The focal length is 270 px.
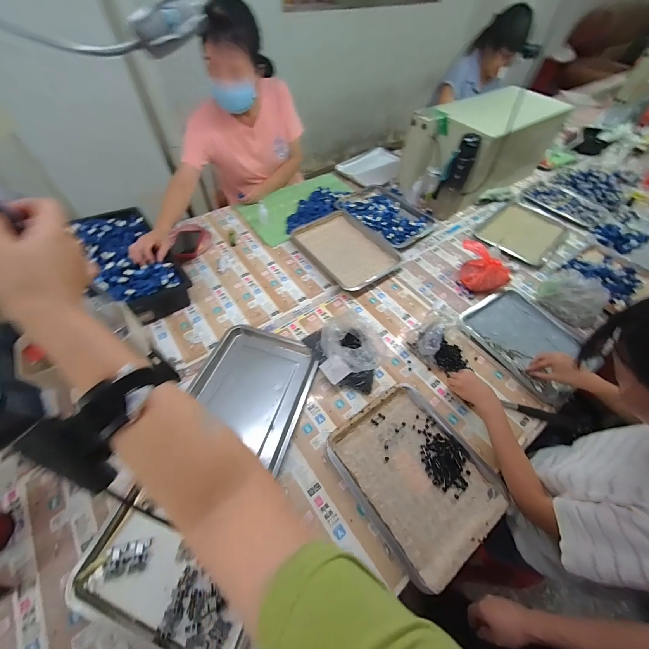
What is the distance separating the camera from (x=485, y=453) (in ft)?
1.943

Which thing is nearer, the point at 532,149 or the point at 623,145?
the point at 532,149

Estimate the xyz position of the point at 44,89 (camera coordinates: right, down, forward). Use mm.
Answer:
(-1053, -884, 1027)

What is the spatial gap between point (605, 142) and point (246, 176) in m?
1.729

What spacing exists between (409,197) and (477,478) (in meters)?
0.990

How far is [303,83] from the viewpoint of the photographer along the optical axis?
177.5cm

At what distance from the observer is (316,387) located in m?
0.679

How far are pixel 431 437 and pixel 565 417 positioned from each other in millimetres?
982

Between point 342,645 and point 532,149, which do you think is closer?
point 342,645

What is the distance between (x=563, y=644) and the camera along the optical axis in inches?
15.09

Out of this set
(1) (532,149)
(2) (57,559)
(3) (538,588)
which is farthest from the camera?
(1) (532,149)

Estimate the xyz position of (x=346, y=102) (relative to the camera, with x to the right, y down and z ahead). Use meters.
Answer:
(0.168, -1.670, 2.056)

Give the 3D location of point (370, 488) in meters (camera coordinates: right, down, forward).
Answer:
(0.094, 0.332, 0.552)

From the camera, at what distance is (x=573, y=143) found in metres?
1.442

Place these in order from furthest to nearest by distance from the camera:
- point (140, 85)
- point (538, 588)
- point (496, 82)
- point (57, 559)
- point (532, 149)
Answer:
1. point (496, 82)
2. point (140, 85)
3. point (532, 149)
4. point (538, 588)
5. point (57, 559)

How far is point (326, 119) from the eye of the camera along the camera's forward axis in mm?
2041

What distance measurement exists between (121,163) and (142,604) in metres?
1.689

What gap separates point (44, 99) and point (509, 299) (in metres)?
1.812

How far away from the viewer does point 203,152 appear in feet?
2.935

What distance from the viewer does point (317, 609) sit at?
0.150 m

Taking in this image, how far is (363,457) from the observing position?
580 millimetres

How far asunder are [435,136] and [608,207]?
0.779 meters

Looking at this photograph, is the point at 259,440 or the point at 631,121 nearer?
the point at 259,440
